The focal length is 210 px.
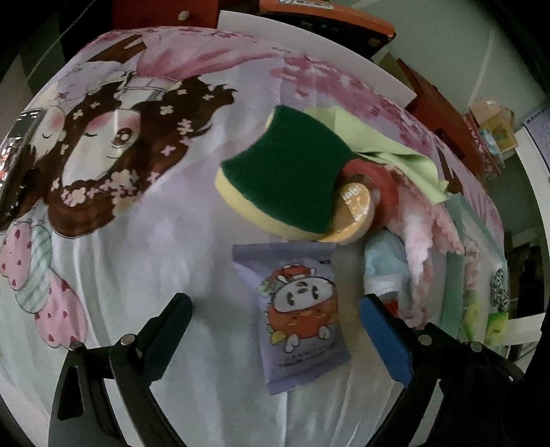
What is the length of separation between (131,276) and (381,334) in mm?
145

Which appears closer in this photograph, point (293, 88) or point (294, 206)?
point (294, 206)

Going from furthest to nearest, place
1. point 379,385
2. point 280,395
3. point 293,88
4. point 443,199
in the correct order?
point 293,88 → point 379,385 → point 280,395 → point 443,199

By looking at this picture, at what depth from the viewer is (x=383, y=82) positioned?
27.8 centimetres

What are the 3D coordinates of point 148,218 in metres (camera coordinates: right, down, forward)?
(-0.083, -0.012, 0.123)

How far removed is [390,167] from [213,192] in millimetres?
131

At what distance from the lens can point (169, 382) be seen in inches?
3.84

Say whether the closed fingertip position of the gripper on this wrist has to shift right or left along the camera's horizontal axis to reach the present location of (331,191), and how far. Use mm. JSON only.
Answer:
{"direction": "right", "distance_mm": 38}

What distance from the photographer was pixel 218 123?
15.7 cm

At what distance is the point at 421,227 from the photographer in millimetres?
133

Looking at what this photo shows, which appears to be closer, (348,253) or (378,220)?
(378,220)

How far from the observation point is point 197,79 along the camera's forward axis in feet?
0.548

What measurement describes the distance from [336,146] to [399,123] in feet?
0.736

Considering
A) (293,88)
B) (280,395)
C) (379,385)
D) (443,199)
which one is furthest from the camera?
(293,88)

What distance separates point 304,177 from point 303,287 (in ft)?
0.222

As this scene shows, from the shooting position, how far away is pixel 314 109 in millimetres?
199

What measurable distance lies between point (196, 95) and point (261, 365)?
0.763ft

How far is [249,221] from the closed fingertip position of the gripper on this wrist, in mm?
49

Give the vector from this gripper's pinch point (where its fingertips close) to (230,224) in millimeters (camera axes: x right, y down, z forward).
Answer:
(-29, -43, 7)

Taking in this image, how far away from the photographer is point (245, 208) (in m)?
0.126

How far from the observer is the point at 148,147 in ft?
0.439

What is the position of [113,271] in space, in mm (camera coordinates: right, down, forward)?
(-104, 23, 106)

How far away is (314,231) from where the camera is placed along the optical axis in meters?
0.125

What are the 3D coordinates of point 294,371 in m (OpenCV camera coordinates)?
(0.012, 0.083, 0.112)

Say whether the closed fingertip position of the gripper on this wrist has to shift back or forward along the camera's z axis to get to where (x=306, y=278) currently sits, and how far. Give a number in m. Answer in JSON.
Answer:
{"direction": "back", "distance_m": 0.021}

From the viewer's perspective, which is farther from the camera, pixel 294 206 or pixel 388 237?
pixel 388 237

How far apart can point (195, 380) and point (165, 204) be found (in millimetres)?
117
